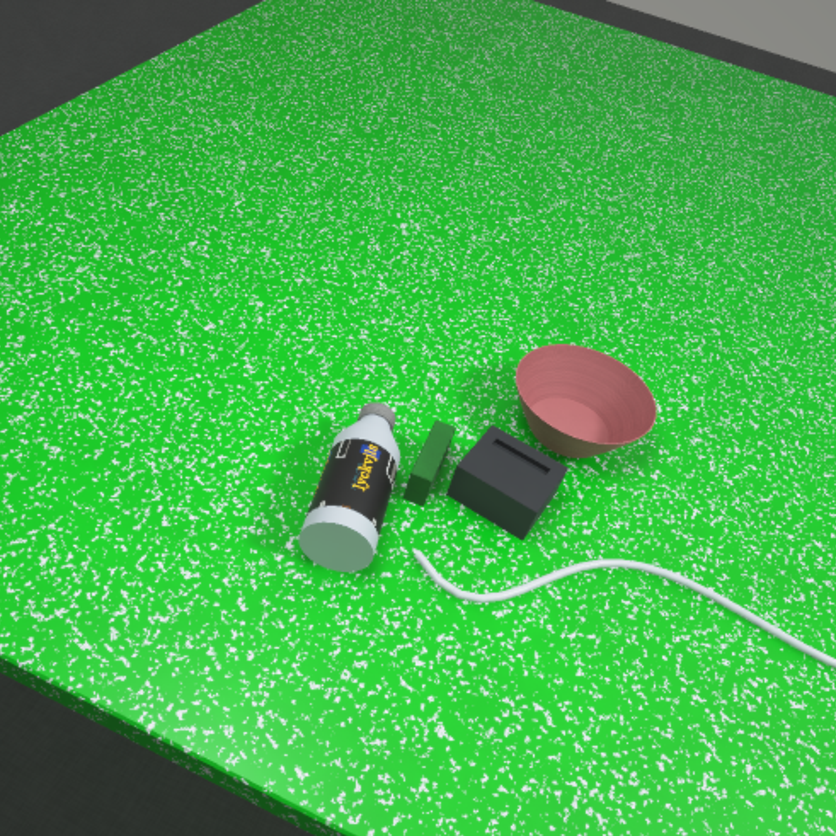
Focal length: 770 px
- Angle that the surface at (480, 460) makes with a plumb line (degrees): 90
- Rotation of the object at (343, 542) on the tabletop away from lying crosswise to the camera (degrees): 80
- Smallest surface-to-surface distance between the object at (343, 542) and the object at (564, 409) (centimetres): 11
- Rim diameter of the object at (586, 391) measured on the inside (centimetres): 12
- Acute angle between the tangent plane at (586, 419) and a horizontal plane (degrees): 1
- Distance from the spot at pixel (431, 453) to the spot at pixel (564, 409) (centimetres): 17
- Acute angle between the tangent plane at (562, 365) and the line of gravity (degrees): 29
